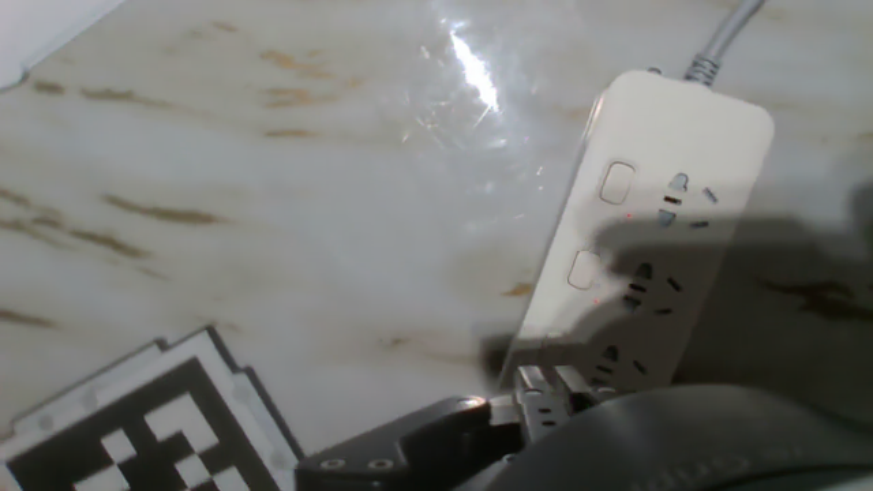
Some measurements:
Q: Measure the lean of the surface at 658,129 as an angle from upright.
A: 88 degrees
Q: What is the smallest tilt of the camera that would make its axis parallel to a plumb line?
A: 12 degrees
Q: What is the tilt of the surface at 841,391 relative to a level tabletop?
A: 0 degrees
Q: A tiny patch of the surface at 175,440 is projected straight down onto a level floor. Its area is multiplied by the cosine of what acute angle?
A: 1 degree
